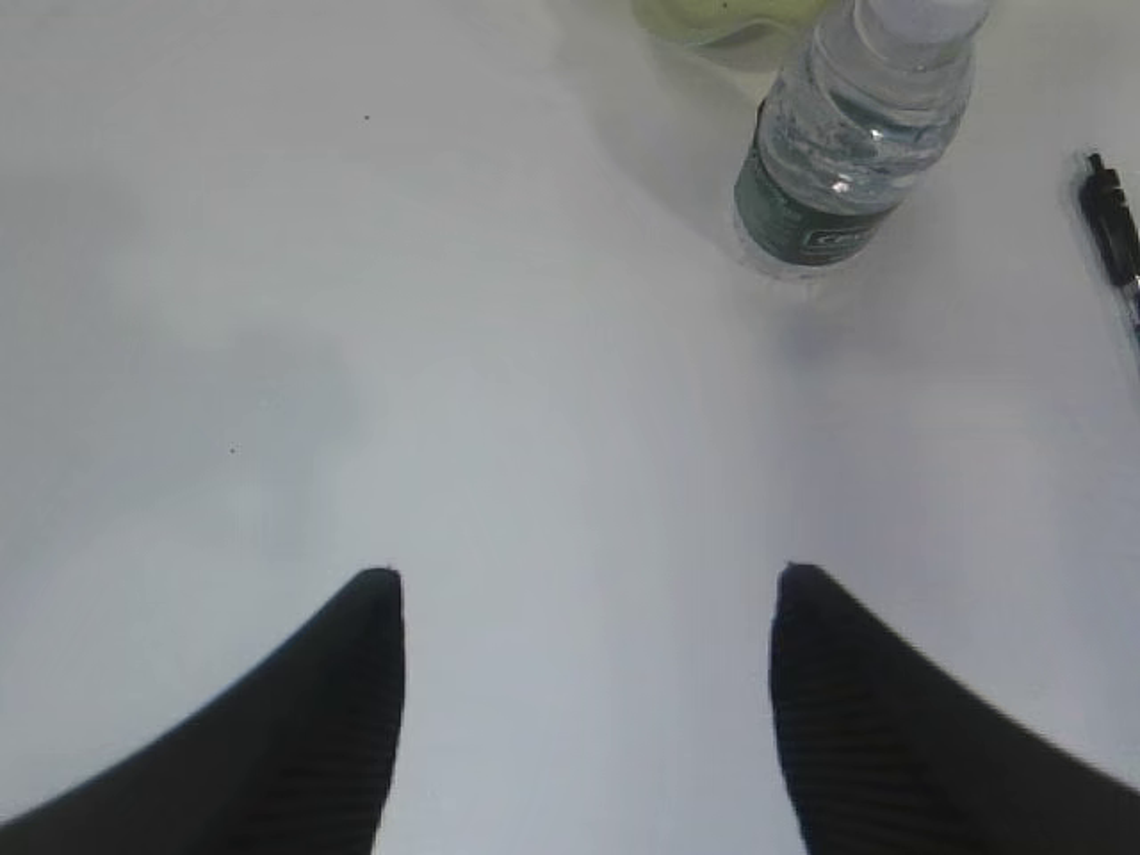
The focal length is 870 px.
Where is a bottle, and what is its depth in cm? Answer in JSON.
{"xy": [854, 143], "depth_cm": 27.5}
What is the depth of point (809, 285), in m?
0.38
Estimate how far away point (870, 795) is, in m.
0.09
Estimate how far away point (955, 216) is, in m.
0.38
